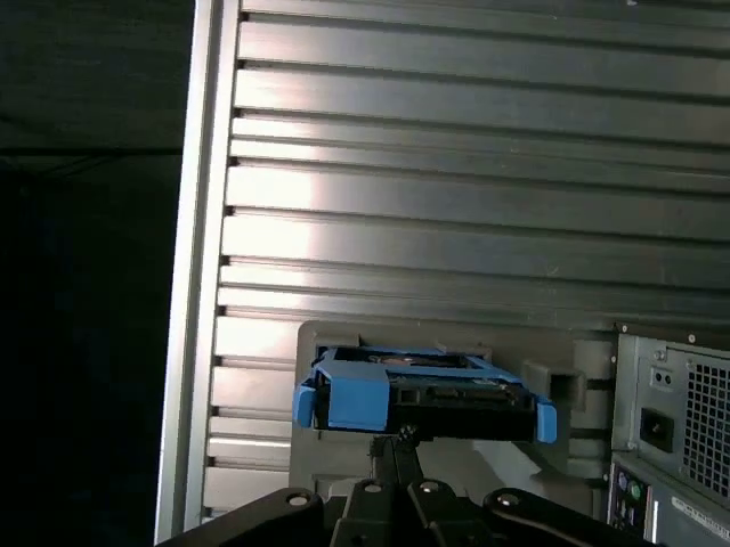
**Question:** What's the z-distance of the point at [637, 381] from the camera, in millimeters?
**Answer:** 342

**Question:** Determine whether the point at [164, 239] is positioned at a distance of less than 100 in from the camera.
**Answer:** Yes.

